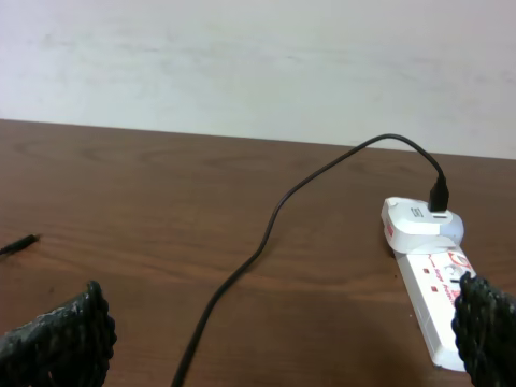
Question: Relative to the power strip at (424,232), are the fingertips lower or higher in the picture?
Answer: Lower

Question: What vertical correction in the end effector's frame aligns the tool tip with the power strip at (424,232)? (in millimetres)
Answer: Down 98 mm

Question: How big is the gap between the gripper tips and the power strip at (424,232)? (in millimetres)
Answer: About 266 mm

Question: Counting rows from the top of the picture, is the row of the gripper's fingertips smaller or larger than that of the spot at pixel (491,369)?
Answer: Smaller

